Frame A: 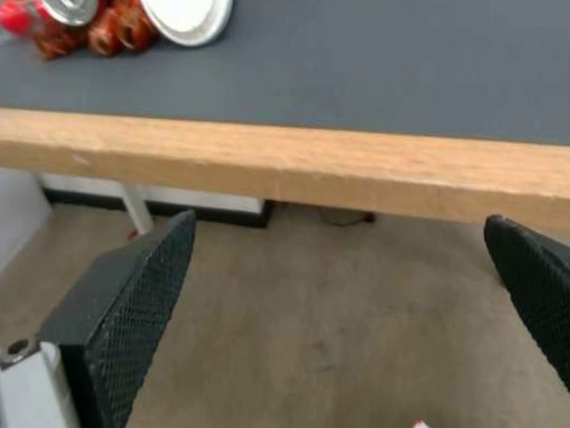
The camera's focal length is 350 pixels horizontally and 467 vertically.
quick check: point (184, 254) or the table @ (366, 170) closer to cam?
Point (184, 254)
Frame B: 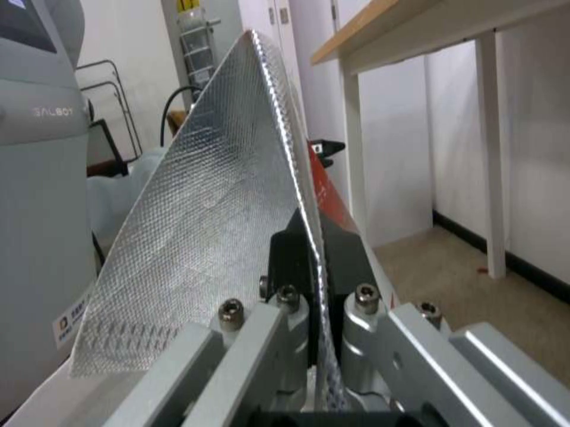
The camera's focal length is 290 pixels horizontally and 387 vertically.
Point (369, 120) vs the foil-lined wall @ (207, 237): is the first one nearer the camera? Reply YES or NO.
NO
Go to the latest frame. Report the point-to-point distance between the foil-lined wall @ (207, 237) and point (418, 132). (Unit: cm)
136.6 centimetres
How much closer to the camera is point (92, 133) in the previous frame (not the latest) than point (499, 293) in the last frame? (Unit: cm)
71.1 centimetres
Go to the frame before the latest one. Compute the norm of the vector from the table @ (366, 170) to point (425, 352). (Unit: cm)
80.1 centimetres
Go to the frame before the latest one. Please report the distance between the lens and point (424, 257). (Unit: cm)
103.8 centimetres
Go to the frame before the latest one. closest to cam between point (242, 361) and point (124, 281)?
Point (124, 281)
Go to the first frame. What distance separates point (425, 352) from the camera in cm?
86.8 centimetres
